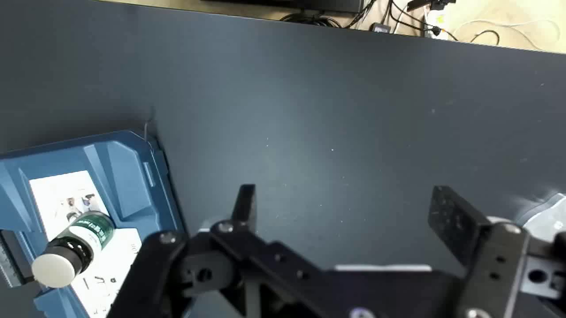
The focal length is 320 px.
Let's figure out how wide the bottle at pixel column 75, row 247 is. I need it in centimetres. Leave out the unit.

6.0

Let's figure out how wide the cap at pixel column 58, row 265 is. I need it in centimetres. Leave out the unit.

5.2

Give the 3D distance separating the cap at pixel column 58, row 265 and the bottle at pixel column 75, row 247. I need it in centimetres. Leave out the unit.

2.9

